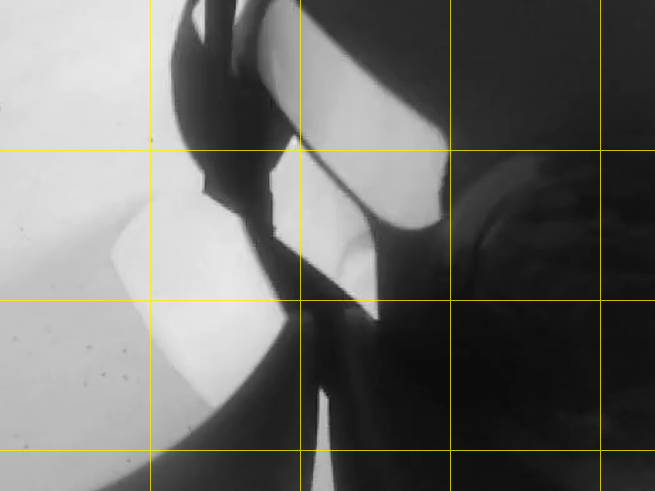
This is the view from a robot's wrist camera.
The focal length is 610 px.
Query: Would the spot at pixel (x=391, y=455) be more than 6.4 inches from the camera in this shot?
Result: no
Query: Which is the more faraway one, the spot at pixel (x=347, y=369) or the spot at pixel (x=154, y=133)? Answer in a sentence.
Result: As for the spot at pixel (x=347, y=369) and the spot at pixel (x=154, y=133), the farther away is the spot at pixel (x=154, y=133).
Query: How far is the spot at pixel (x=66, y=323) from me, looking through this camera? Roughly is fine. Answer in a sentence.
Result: In this image, the depth of the spot at pixel (x=66, y=323) is roughly 14 inches.
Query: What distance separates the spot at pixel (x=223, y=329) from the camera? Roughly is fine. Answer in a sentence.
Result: The estimated depth of the spot at pixel (x=223, y=329) from the camera is 15 inches.
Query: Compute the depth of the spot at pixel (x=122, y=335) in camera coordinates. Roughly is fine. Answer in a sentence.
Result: The distance from the camera to the spot at pixel (x=122, y=335) is 14 inches.
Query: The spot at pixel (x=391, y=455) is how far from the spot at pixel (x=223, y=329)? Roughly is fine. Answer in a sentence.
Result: The straight-line distance between the spot at pixel (x=223, y=329) and the spot at pixel (x=391, y=455) is 13 inches.
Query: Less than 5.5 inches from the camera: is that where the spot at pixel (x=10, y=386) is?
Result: no
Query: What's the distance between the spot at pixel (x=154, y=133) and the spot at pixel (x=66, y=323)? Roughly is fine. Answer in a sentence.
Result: Measured in 3D, the distance from the spot at pixel (x=154, y=133) to the spot at pixel (x=66, y=323) is 5 inches.
